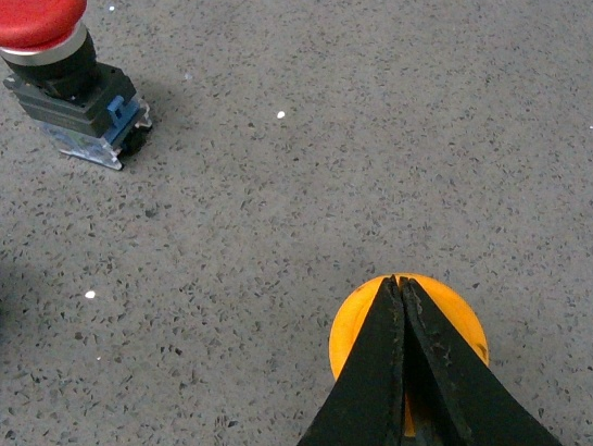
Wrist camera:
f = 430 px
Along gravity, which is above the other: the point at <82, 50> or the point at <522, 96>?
The point at <82, 50>.

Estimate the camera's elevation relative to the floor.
181 mm.

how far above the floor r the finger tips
84 mm.

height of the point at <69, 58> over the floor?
60 mm.

